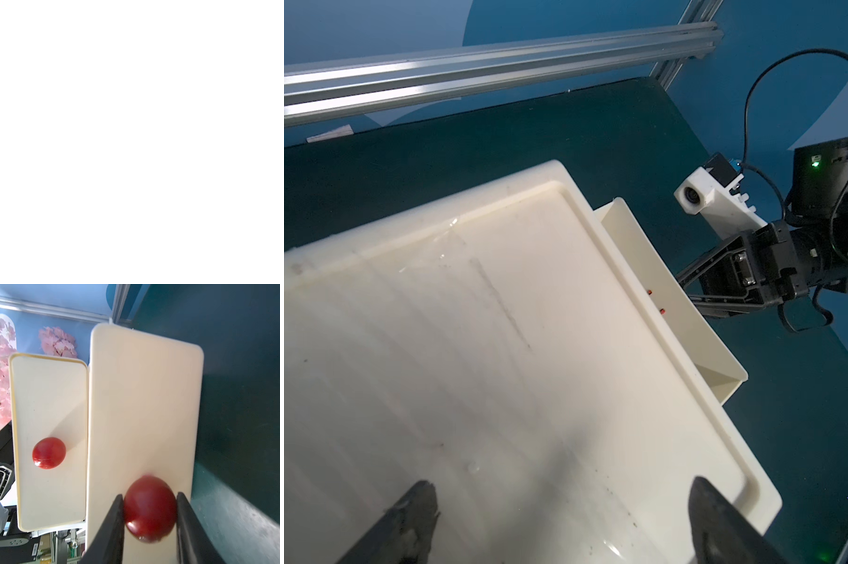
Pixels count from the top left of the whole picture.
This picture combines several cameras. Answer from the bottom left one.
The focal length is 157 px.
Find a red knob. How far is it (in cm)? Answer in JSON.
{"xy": [150, 506], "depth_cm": 8.0}
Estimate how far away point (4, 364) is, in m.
0.55
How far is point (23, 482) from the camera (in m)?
0.18
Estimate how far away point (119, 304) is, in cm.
55.5
